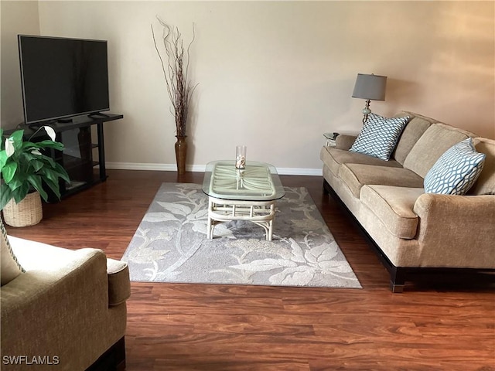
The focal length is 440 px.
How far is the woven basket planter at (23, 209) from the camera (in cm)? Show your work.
Edges: (2, 211), (42, 211)
Physical span ≈ 31.6 cm
Apparent span = 42 − 2 = 40 px
Depth = focal length × physical span / apparent span = 440 × 31.6 / 40 = 347.6 cm
